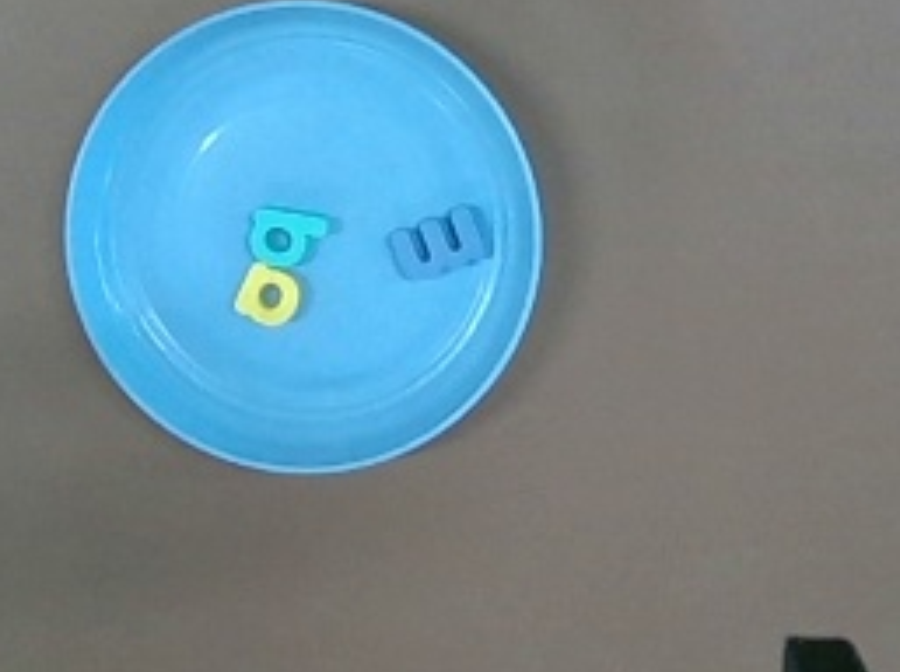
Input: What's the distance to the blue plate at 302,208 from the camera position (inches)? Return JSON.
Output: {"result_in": 22.7}
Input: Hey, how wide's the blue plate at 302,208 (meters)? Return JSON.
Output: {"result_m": 0.196}
